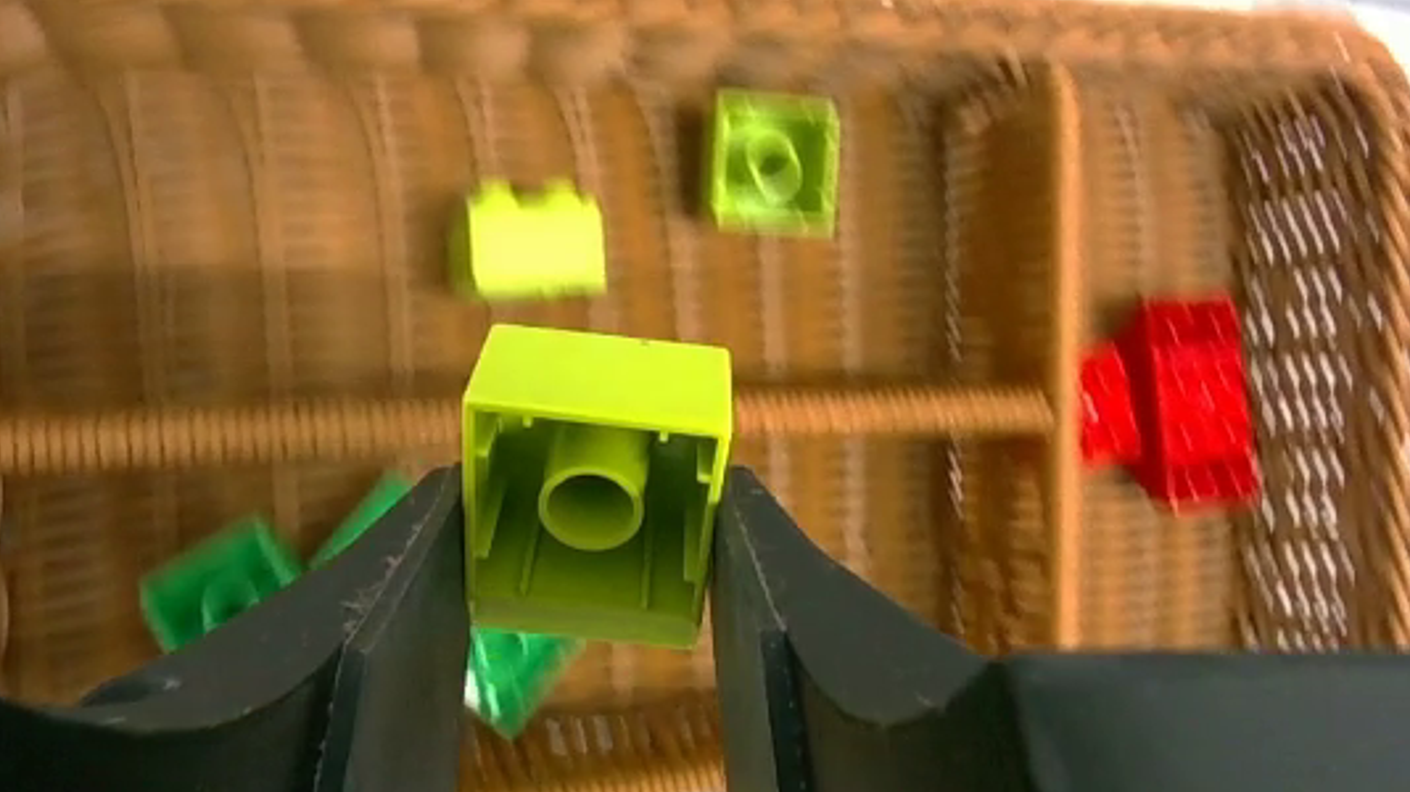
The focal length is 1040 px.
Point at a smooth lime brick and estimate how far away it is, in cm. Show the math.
Pixel: (595, 436)
Endpoints: (575, 635), (606, 335)
Apparent size = √((606 - 575)² + (635 - 335)²) = 302 px
True size ≈ 3.9 cm
Depth = focal length × true size / apparent size = 1040 × 3.9 / 302 = 13.4 cm
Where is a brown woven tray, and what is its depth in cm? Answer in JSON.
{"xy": [133, 175], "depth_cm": 24.7}
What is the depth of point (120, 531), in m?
0.246
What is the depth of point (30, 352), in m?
0.240
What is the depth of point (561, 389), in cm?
12.7
